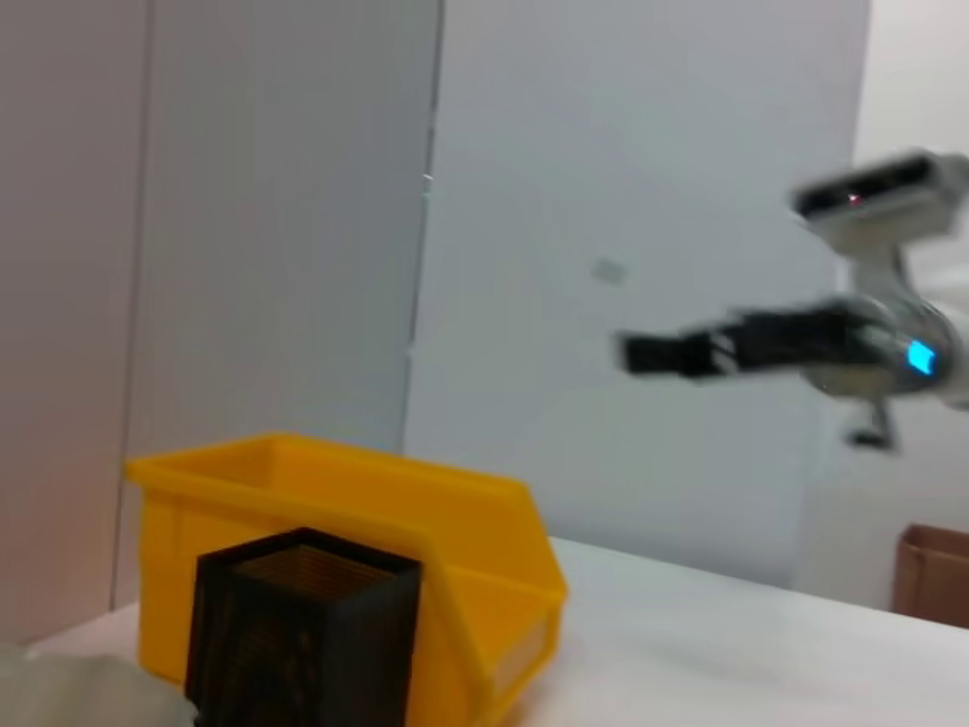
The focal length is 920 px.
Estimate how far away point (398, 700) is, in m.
0.418
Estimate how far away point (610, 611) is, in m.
0.711
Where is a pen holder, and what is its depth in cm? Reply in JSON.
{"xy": [305, 621], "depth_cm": 36.5}
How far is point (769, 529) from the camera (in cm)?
85.8
